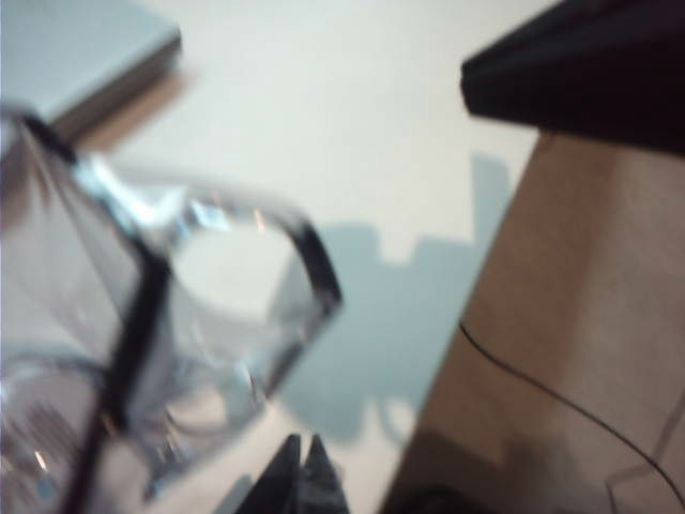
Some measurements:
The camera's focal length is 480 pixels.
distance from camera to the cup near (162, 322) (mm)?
~158 millimetres.
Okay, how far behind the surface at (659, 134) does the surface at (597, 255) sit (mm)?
~1119 millimetres.
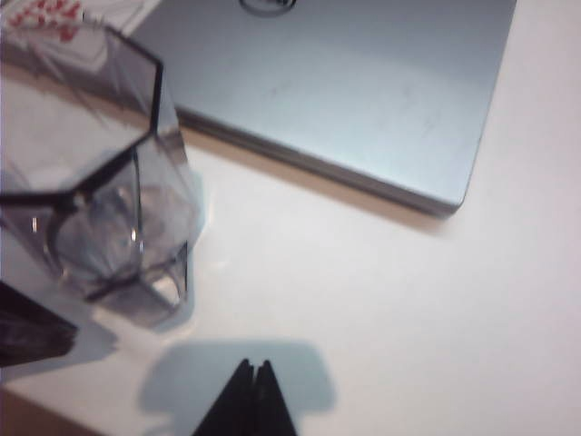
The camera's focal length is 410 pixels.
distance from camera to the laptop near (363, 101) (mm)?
~246 millimetres.
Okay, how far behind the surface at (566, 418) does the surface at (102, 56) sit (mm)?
~75 millimetres.
